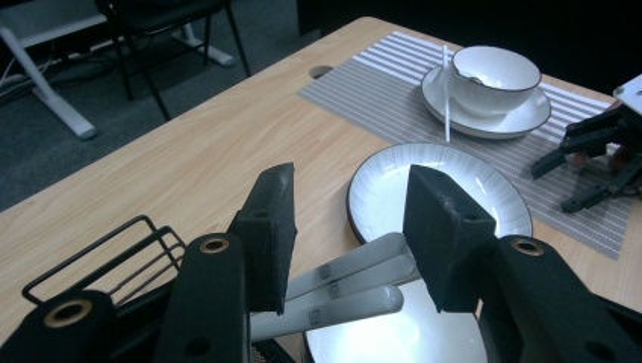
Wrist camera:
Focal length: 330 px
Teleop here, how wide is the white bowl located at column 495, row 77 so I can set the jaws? 0.114 metres or so.
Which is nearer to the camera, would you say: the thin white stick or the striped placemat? The thin white stick is the nearer one.
